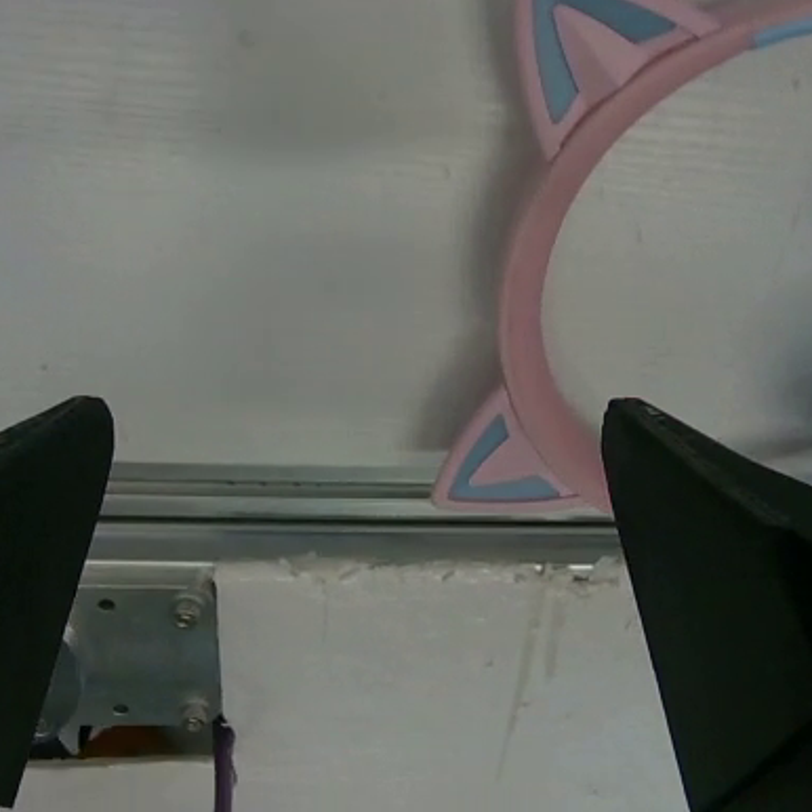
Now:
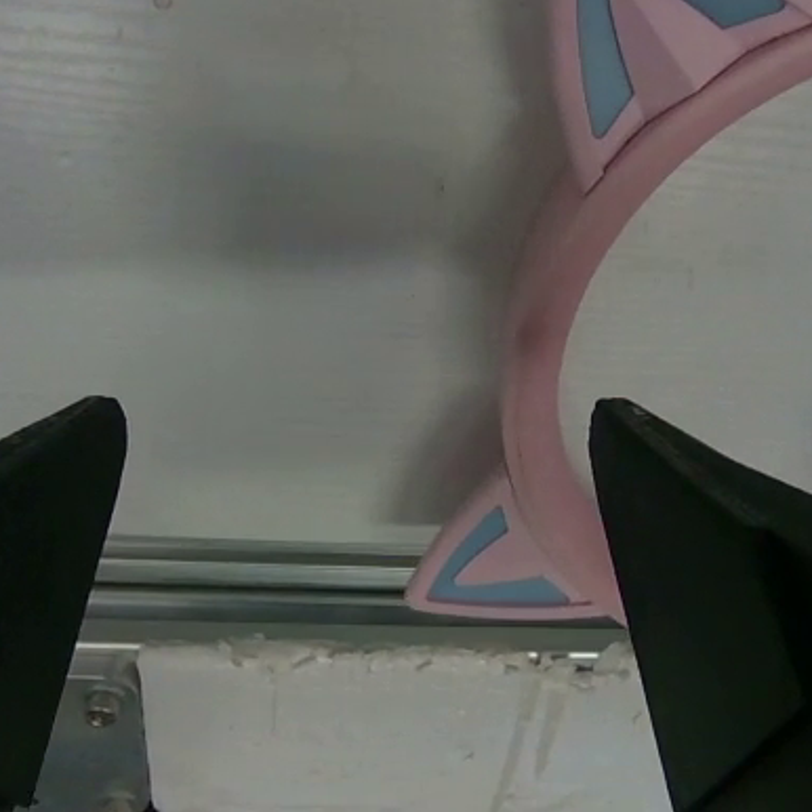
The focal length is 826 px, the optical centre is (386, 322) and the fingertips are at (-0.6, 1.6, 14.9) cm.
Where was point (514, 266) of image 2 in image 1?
[503, 228]
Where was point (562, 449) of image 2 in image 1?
[549, 372]
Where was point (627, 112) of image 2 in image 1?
[575, 105]
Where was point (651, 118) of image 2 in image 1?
[590, 109]
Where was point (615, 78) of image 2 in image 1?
[564, 82]
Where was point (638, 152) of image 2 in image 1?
[583, 134]
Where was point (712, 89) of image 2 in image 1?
[630, 86]
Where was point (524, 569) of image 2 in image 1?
[524, 469]
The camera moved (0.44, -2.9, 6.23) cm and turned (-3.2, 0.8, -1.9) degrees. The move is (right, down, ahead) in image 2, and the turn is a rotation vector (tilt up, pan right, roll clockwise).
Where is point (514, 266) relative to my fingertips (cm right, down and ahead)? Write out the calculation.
In image 1: (503, 228)
Lens distortion: small
With the camera's turn undone = (503, 228) rotated by (3.2, -0.8, 1.9) degrees = (496, 185)
Parallax in y = 185 - 266 = -81 px
Pixels from centre = 185 - 322 = -137 px
Depth = (focal length * move down - pixels from centre * move ahead) / parallax = (826 * (-2.9) - (-137) * 6.23) / (-81) = (-2395.4 - (-853.51)) / (-81) = -1541.89 / (-81) = 19.0 cm
Right of the camera = (x - centre x) * depth / focal length = (514 - 386) * 19.0 / 826 = 2.9 cm
Down from the camera = (y - centre y) * depth / focal length = (266 - 322) * 19.0 / 826 = -1.3 cm
Offset = (right, down, depth) - fingertips = (2.9, -1.3, 19.0) - (-0.6, 1.6, 14.9) = (3.5, -2.9, 4.1) cm
Between the fingers? no
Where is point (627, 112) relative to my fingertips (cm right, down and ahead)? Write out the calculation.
In image 1: (575, 105)
Lens distortion: small
With the camera's turn undone = (575, 105) rotated by (3.2, -0.8, 1.9) degrees = (574, 62)
Parallax in x = 574 - 627 = -53 px
Pixels from centre = 574 - 386 = 188 px
Depth = (focal length * move right - pixels from centre * move ahead) / parallax = (826 * 0.44 - 188 * 6.23) / (-53) = (363.44 - 1171.24) / (-53) = -807.8 / (-53) = 15.2 cm
Right of the camera = (x - centre x) * depth / focal length = (627 - 386) * 15.2 / 826 = 4.4 cm
Down from the camera = (y - centre y) * depth / focal length = (112 - 322) * 15.2 / 826 = -3.9 cm
Offset = (right, down, depth) - fingertips = (4.4, -3.9, 15.2) - (-0.6, 1.6, 14.9) = (5.0, -5.5, 0.3) cm
Between the fingers? no
